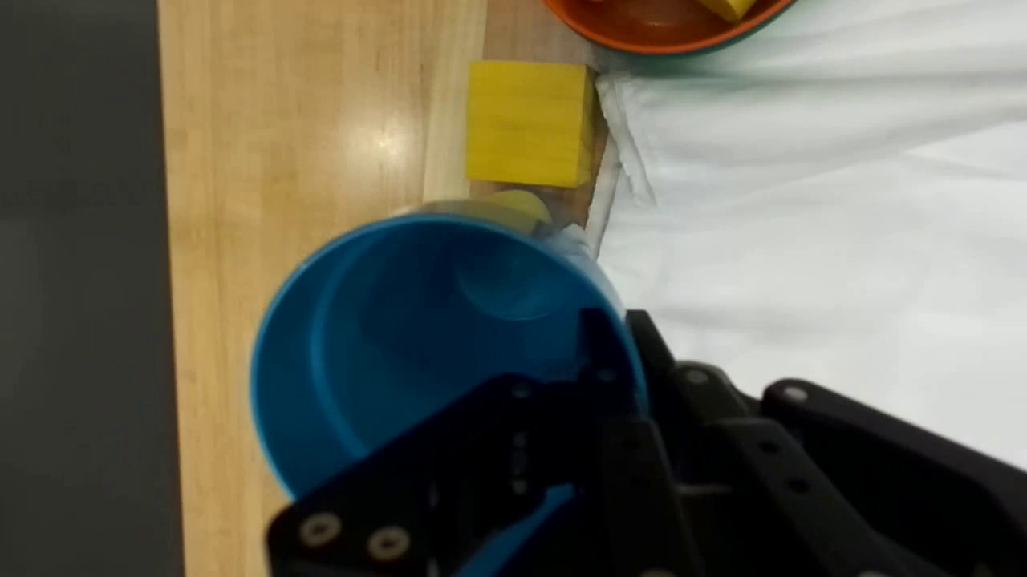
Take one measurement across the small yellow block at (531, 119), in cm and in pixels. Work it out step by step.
Real span ≈ 5.0 cm
Endpoints: (528, 184), (535, 62)
Apparent span = sqrt((535 - 528)^2 + (184 - 62)^2) = 122 px
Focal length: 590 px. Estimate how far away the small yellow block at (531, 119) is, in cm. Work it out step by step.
Depth = focal length * real span / apparent span = 590 * 5.0 / 122 = 24.2 cm
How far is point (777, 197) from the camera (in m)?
0.274
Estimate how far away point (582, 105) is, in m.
0.245
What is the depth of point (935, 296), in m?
0.268
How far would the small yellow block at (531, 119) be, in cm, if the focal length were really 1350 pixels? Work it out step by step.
Depth = focal length * real span / apparent span = 1350 * 5.0 / 122 = 55.3 cm
